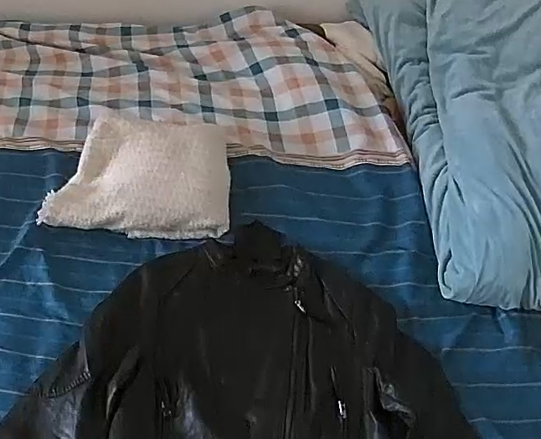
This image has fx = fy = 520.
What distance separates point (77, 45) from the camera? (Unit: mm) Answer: around 1458 mm
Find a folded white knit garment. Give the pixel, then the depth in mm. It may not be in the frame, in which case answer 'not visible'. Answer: (145, 181), 1063 mm
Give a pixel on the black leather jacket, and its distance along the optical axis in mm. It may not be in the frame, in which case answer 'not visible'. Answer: (231, 393), 859 mm
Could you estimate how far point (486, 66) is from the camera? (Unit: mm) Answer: around 1296 mm
